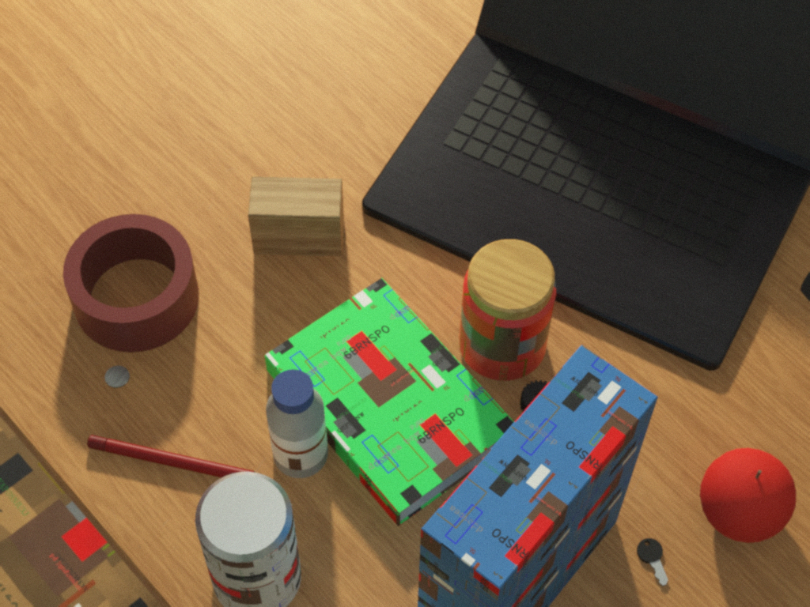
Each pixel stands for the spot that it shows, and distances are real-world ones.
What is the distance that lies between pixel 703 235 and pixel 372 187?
0.283 metres

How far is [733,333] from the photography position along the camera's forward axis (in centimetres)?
121.4

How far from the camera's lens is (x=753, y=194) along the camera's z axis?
1.283 meters

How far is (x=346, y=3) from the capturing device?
1.408 m

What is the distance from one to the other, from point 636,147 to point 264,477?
0.485 m

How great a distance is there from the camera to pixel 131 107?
1.343m

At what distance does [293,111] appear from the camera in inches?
52.83

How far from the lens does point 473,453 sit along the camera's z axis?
1142 mm

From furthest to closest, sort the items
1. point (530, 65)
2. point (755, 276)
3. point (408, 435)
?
1. point (530, 65)
2. point (755, 276)
3. point (408, 435)

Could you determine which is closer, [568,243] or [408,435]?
[408,435]

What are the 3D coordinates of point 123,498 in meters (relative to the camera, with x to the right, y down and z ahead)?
(-0.216, 0.150, 1.148)

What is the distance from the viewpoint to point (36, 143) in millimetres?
1321

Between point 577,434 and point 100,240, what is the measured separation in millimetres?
467

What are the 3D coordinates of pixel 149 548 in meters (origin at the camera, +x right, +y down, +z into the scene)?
(-0.192, 0.185, 1.127)

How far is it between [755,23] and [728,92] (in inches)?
2.61

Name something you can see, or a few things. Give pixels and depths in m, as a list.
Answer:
- jar (506, 310): 1.109 m
- bottle (297, 425): 1.087 m

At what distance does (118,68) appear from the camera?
136.6 centimetres

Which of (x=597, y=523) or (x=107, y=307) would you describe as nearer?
(x=597, y=523)
